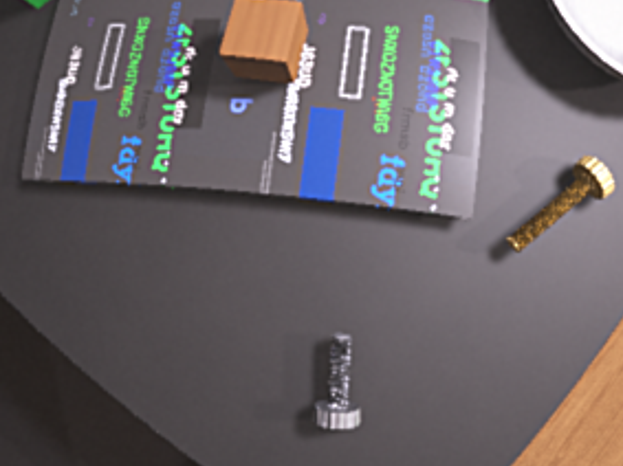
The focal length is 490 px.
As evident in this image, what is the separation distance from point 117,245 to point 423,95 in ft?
0.594

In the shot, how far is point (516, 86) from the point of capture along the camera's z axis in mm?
244

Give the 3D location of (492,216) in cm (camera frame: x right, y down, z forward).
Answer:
(9.3, -1.0, 24.3)

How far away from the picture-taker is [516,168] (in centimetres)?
24.2

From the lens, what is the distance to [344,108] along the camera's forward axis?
0.237 m

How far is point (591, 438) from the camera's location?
2.897 ft

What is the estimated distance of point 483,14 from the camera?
233mm

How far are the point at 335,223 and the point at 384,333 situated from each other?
0.202 ft

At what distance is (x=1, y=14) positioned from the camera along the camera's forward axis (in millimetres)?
278

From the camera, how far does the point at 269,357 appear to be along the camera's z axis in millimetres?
250

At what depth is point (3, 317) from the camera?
2.463 feet

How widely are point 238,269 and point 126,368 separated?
8.8cm

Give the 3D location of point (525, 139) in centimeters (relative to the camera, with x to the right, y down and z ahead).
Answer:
(11.3, -5.3, 24.3)

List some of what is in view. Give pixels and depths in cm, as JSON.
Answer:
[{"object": "bolt", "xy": [337, 403], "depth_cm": 23.0}, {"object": "cube", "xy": [265, 38], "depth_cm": 21.0}, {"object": "book", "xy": [309, 135], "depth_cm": 23.8}]
